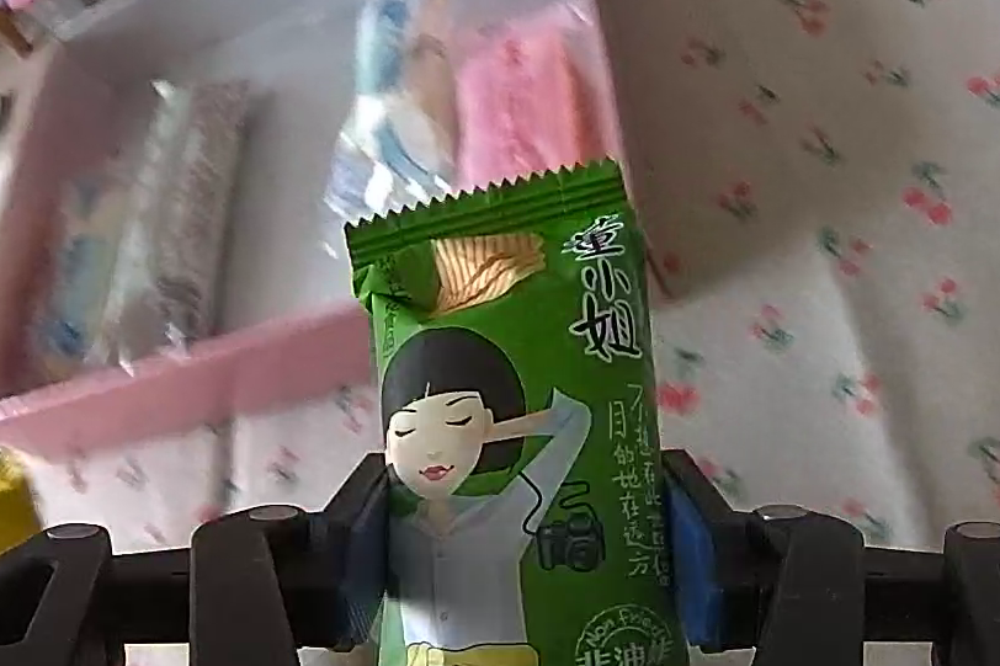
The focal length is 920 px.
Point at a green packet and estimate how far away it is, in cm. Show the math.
Position in the image: (509, 310)
Edges: (391, 470), (656, 438)
Size in the image = √((656 − 391)² + (470 − 438)²) = 267 px
Real size ≈ 3.6 cm
Depth = focal length × real size / size in the image = 920 × 3.6 / 267 = 12.4 cm
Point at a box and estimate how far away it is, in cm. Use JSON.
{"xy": [269, 4], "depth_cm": 38.0}
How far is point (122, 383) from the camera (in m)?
0.26
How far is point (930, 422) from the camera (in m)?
0.20
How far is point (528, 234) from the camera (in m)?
0.12
